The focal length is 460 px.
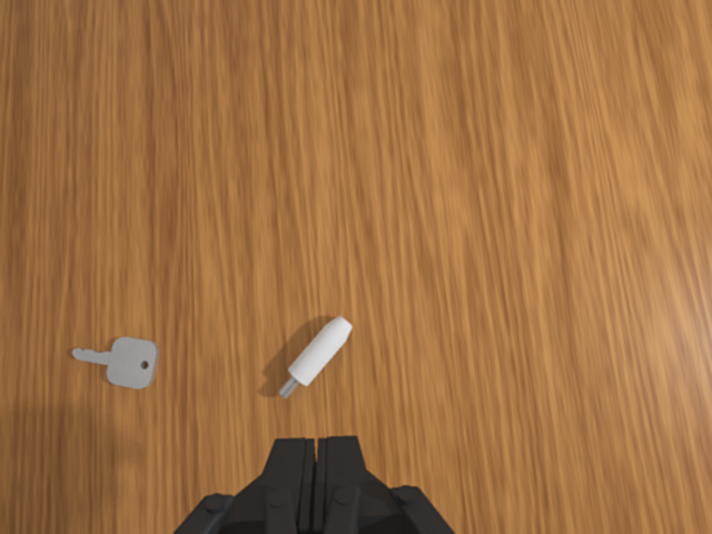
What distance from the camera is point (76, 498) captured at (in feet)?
0.708

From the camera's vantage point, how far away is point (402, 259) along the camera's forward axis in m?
0.216

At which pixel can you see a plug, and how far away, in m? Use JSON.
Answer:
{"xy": [316, 355], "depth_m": 0.202}

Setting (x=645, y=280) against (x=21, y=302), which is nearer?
(x=645, y=280)

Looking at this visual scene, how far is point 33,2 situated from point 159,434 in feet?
0.813

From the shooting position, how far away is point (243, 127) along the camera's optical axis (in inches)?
9.25

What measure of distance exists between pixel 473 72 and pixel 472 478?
189 millimetres

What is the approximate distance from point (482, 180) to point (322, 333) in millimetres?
103

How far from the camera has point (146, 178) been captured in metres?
0.236

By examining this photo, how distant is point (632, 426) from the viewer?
196 millimetres

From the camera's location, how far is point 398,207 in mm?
220

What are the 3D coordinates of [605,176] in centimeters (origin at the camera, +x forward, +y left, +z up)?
(21.2, -11.5, 4.2)

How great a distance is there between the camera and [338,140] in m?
0.228

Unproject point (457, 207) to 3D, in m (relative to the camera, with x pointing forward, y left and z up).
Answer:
(0.217, -0.048, 0.028)

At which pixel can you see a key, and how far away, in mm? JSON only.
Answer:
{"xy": [126, 362], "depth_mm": 219}

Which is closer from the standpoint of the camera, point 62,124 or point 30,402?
point 30,402

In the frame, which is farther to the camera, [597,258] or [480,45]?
[480,45]

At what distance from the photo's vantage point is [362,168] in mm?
225

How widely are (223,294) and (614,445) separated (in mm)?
187
